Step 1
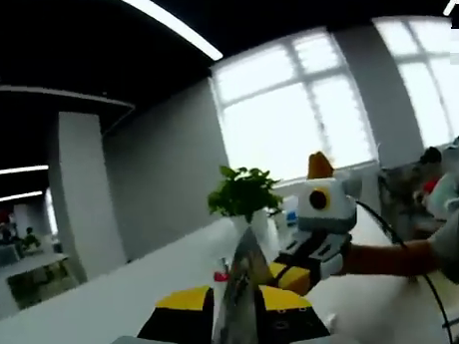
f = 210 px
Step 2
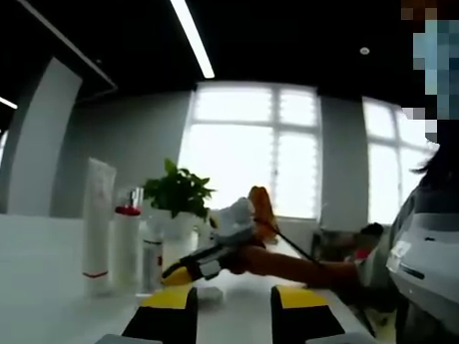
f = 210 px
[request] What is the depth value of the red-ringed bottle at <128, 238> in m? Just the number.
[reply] 0.30
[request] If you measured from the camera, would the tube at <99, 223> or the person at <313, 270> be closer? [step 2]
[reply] tube
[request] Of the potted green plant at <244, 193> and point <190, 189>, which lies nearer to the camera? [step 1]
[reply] potted green plant at <244, 193>
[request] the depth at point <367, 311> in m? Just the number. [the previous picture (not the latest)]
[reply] 0.26
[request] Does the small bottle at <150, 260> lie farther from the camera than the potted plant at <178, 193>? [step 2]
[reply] No.
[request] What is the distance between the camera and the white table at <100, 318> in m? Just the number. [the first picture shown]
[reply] 0.41
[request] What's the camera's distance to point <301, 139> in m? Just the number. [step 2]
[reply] 2.50
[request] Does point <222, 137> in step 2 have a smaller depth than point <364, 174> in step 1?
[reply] No.
